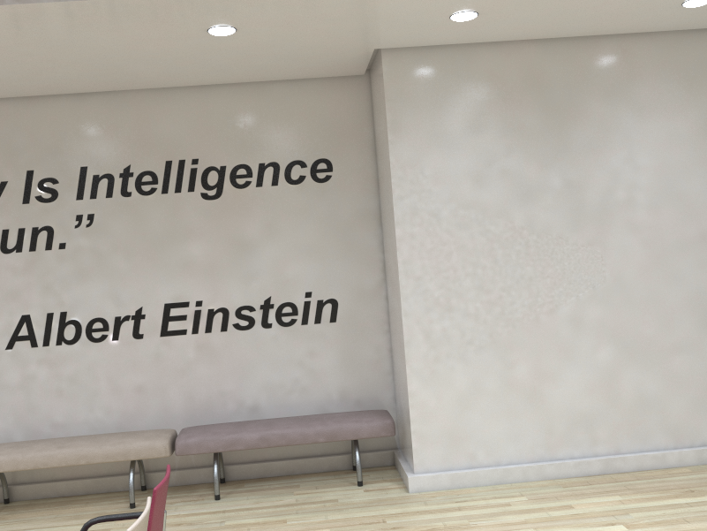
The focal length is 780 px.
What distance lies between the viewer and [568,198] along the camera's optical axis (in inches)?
249

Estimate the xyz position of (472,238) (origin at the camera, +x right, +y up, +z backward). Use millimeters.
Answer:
(951, 212, -6273)

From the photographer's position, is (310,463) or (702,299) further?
(310,463)

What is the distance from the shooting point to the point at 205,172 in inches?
273

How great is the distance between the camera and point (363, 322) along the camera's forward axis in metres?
7.06

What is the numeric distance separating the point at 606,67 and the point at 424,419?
10.5 feet

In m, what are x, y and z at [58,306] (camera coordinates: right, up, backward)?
(-2.59, -0.36, -6.84)

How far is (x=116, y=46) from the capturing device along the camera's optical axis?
5.48 metres

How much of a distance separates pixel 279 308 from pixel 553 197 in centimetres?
255

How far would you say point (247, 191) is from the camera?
6.97 meters

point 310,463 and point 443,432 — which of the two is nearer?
point 443,432

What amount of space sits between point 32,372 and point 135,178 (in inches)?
75.7

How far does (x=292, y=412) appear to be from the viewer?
7.01 m

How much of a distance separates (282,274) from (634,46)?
11.5 feet

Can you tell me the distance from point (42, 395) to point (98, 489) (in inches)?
37.5

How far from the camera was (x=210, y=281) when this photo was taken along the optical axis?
6.95 metres

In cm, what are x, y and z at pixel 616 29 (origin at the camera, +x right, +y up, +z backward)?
(206, 185, -616)

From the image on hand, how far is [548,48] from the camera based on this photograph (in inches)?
248

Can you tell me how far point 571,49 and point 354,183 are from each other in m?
2.14

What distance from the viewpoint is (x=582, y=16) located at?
571 centimetres
